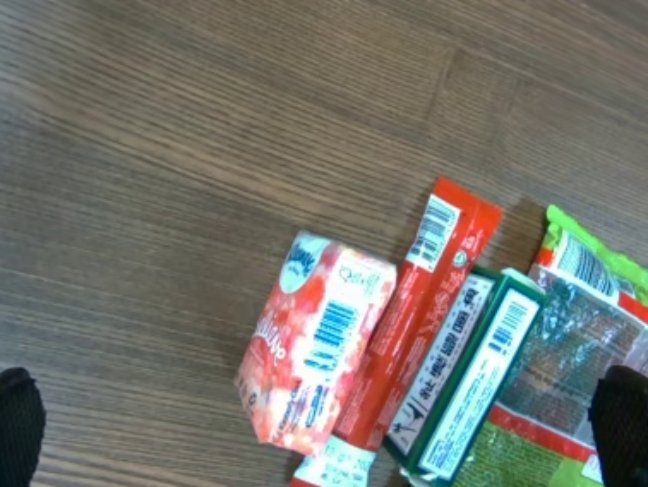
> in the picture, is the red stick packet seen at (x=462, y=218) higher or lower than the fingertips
The red stick packet seen at (x=462, y=218) is higher in the picture.
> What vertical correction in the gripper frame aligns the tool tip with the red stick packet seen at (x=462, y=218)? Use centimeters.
The gripper's vertical error to the red stick packet seen at (x=462, y=218), expressed in its own frame, is 4.6 centimeters down.
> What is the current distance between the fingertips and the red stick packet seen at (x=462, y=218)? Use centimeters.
Distance from the claw tips to the red stick packet seen at (x=462, y=218) is estimated at 17.3 centimeters.
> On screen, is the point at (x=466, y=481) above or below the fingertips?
The point at (x=466, y=481) appears below the fingertips in the picture.
